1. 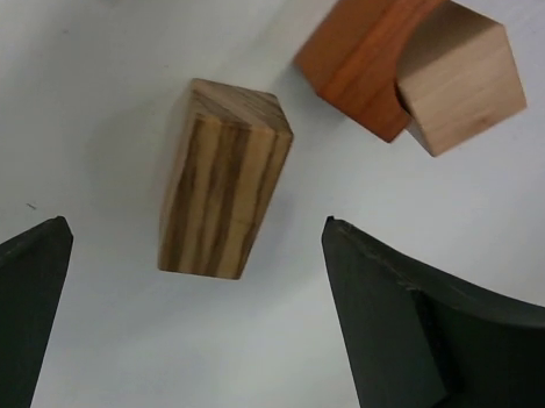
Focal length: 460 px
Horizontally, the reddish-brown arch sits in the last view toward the right.
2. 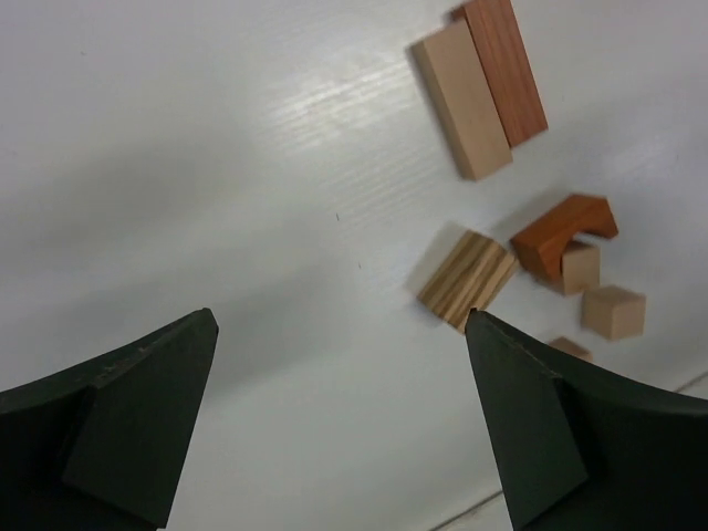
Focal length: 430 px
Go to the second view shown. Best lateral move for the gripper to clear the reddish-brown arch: left.
